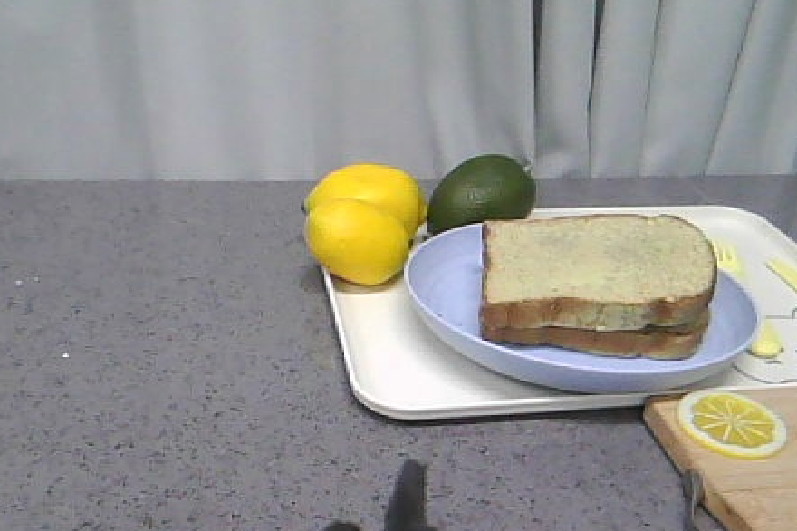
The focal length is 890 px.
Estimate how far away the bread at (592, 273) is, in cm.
54.3
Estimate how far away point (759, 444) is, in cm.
49.0
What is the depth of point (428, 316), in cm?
52.9
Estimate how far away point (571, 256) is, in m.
0.56
